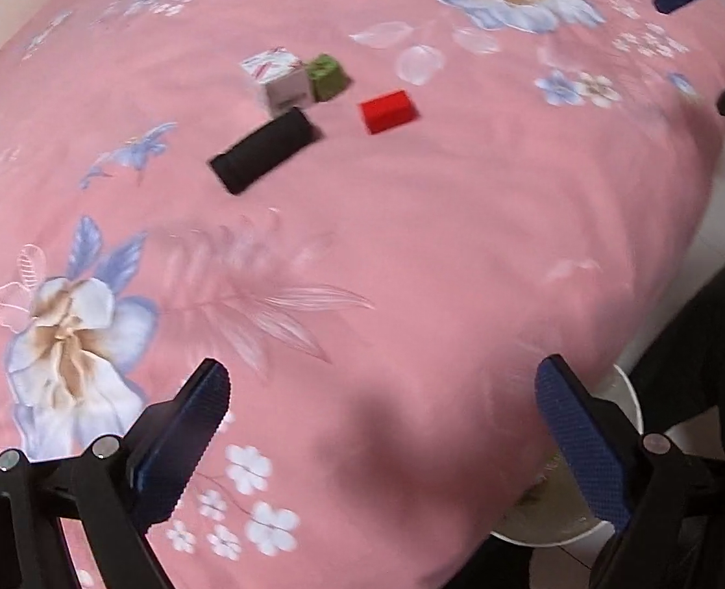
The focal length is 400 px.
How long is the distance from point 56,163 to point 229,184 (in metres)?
0.303

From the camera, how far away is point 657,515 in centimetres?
4.7

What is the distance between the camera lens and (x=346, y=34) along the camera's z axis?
1.146ft

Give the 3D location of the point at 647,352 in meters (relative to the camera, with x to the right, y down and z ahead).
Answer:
(0.398, 0.093, 0.454)

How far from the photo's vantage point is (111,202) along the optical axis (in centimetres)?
30.7

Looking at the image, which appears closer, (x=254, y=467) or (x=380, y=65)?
(x=254, y=467)

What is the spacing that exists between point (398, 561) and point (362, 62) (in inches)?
15.52

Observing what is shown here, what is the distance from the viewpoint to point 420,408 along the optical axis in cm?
20.4

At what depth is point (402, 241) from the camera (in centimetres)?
24.2

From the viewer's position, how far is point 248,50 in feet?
1.216

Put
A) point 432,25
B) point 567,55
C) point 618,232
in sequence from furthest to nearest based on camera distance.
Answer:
point 432,25 > point 567,55 > point 618,232

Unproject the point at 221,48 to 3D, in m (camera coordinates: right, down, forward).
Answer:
(-0.173, -0.286, 0.385)

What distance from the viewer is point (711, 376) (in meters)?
0.324

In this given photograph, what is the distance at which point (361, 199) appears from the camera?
26.2 cm

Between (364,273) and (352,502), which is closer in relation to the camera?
(352,502)

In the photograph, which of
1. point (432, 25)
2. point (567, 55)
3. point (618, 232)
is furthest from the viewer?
point (432, 25)

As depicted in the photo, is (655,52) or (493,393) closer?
(493,393)

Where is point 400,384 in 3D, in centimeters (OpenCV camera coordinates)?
(2.0, 4.9, 21.0)

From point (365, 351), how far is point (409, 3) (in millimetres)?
380

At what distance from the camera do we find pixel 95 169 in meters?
0.332

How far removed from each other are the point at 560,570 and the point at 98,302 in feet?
2.661

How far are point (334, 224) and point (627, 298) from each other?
206mm

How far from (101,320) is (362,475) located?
220 mm
